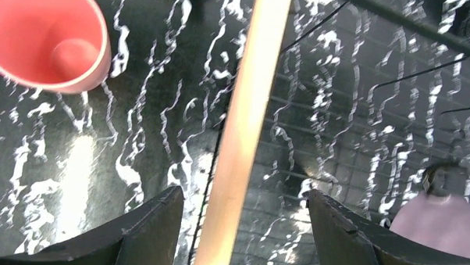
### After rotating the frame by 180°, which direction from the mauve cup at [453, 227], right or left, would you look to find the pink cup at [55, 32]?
Right.

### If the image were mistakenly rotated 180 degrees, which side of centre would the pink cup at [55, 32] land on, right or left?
Right.

